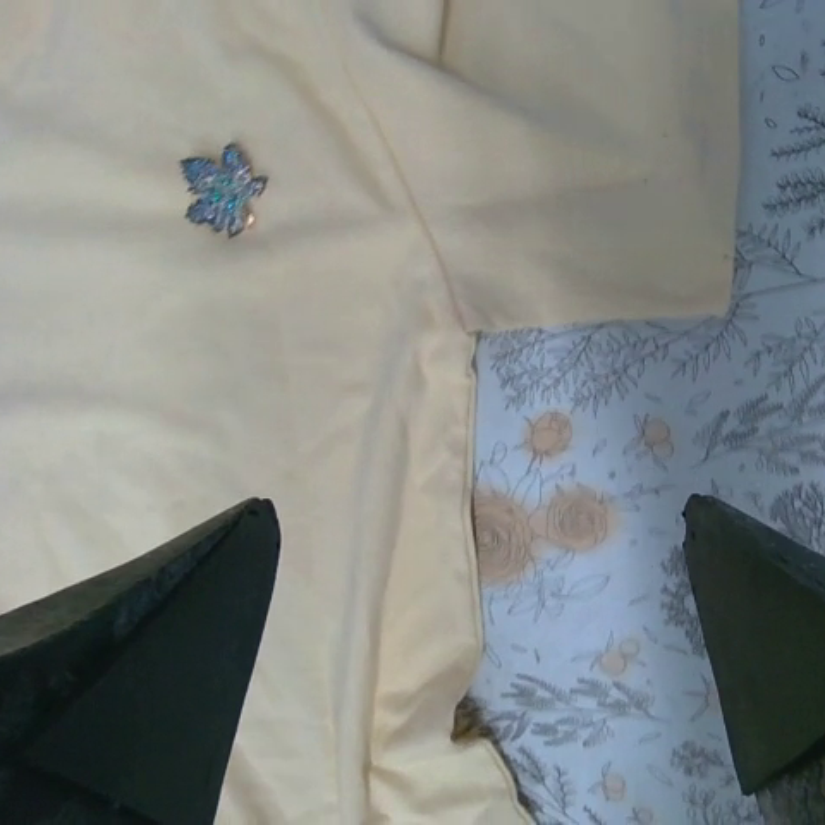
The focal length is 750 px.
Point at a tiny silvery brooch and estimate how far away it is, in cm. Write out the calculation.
Position in the image: (226, 184)
Endpoints: (221, 156), (229, 236)
Span in the image = sqrt((229 - 221)**2 + (236 - 156)**2) = 80 px
Actual span ~ 3.6 cm
Depth = focal length * actual span / span in the image = 750 * 3.6 / 80 = 33.8 cm
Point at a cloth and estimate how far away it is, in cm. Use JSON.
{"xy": [54, 370], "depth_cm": 38.5}
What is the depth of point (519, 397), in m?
0.321
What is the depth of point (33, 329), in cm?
38.4
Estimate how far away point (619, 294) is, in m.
0.301
